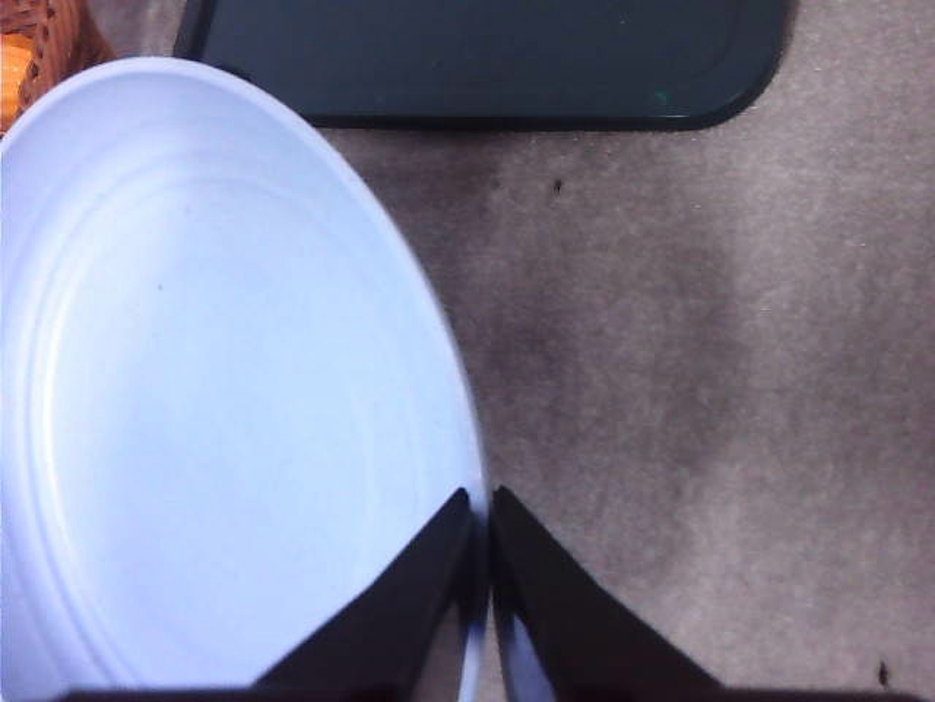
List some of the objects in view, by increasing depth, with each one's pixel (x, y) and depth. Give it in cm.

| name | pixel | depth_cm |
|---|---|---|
| black tray | [431, 63] | 25.3 |
| brown wicker basket | [65, 35] | 26.6 |
| orange fruit | [15, 48] | 30.2 |

